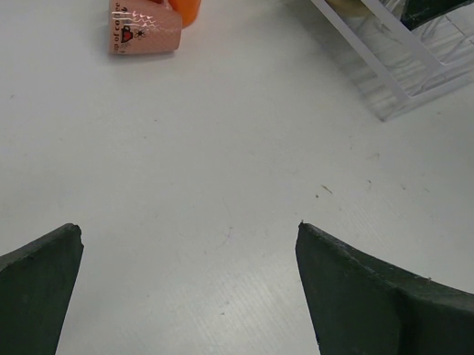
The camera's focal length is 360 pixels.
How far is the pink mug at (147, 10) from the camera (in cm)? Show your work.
Real span ≈ 8.0 cm
Edges: (110, 10), (175, 10)
Span in pixels = 175 − 110 = 65 px
Distance = focal length × real span ÷ span in pixels = 360 × 8.0 ÷ 65 = 44.3 cm
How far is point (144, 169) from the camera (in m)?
0.406
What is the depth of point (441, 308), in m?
0.063
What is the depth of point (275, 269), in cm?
37.3
